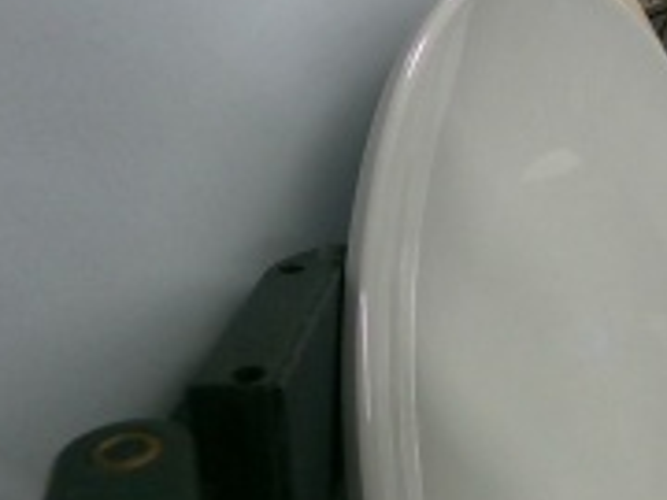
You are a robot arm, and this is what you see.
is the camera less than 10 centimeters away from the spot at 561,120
nope
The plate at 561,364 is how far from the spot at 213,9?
approx. 9.5 centimeters
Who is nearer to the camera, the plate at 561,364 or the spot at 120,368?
the spot at 120,368
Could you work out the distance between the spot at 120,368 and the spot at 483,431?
approx. 5.9 centimeters
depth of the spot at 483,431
approx. 12.4 centimeters
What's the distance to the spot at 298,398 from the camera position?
approx. 7.2 centimeters
